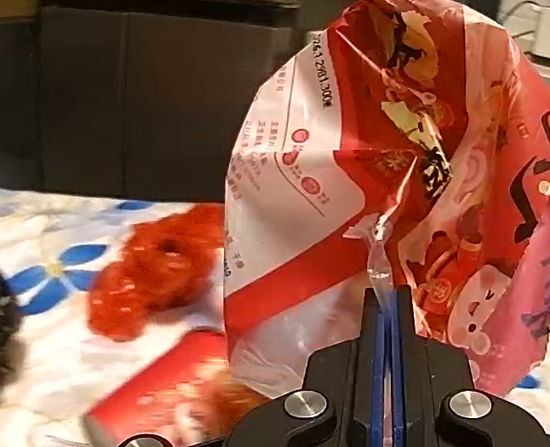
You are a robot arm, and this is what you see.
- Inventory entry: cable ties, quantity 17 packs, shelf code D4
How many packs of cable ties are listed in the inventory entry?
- 17 packs
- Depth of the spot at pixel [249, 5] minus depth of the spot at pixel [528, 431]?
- 77.8 centimeters
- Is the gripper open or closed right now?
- It is closed, with its jaws pinched together on the plastic bag.
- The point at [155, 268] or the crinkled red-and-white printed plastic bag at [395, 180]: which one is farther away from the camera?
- the point at [155, 268]
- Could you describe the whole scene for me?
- A black gripper with blue-lined jaws is holding up a crinkled, shiny plastic bag printed in red, white and pink with cartoon figures and Chinese text. Behind it, a fuzzy-looking red object and a blurry red printed item lie on a white cloth with blue flowers. A large dark boxy shape stands at the back.
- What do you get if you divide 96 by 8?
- Dividing 96 by 8 gives 12.
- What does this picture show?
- It shows a black gripper pinching a colorful printed plastic bag above a white cloth with a blue floral pattern.
